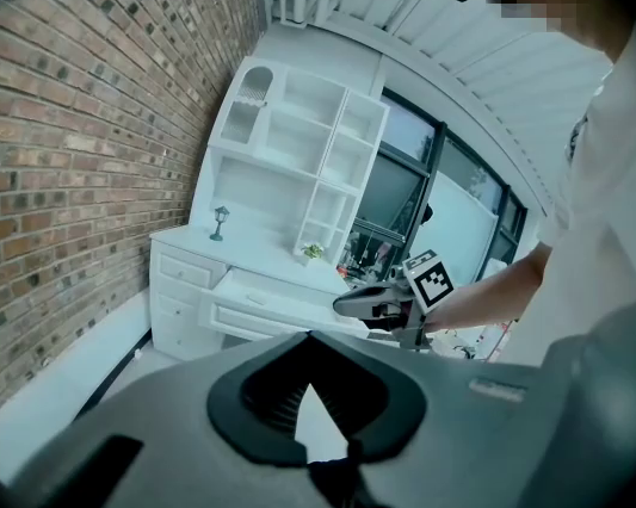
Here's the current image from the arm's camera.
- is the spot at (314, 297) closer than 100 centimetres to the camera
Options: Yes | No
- Yes
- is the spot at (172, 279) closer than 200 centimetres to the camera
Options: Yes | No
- Yes
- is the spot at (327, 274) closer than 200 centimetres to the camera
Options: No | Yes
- Yes
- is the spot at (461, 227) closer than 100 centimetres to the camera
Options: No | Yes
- No
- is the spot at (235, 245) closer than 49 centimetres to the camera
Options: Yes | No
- No
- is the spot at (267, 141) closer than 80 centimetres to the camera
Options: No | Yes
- No
